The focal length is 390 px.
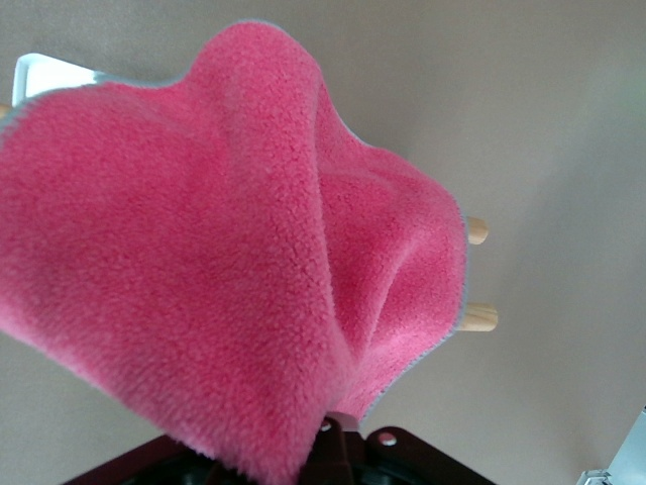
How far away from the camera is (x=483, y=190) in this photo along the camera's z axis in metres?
0.323

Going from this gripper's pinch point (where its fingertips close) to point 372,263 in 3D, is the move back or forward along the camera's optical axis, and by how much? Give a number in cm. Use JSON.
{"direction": "back", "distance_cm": 2.7}

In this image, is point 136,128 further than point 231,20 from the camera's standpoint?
No

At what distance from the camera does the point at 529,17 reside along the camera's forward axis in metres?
0.287

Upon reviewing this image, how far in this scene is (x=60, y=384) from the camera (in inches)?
9.67

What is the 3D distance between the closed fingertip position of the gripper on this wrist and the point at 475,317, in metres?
0.089

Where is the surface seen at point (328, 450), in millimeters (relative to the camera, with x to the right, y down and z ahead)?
(1, 52, 99)

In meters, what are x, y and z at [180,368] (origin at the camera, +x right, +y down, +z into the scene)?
(-0.033, 0.027, 0.087)

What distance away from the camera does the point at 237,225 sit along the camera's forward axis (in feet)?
0.359

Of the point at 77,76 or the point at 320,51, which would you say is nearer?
the point at 77,76

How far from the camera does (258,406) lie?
0.088m

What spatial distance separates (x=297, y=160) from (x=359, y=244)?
1.63 inches

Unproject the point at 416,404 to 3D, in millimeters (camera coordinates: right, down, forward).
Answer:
(88, 154, 379)

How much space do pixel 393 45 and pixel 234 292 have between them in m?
0.221

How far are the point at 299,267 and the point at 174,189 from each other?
1.86 inches

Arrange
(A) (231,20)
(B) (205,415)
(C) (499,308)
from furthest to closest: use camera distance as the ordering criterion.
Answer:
(C) (499,308) → (A) (231,20) → (B) (205,415)

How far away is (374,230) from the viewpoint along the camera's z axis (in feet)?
0.470

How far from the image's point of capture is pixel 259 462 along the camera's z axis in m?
0.083

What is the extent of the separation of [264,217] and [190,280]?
2.6 centimetres

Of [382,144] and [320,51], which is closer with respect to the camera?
[320,51]

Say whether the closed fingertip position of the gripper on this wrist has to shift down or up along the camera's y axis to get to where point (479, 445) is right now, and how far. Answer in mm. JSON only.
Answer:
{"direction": "down", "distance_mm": 167}

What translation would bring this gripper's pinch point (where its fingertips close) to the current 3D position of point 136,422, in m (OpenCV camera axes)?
(-0.125, 0.063, 0.112)

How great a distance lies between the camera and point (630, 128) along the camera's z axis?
36.8cm

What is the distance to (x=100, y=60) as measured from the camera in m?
0.198

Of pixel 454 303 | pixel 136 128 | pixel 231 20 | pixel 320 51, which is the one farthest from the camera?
pixel 320 51

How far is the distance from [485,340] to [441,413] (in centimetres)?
8.9
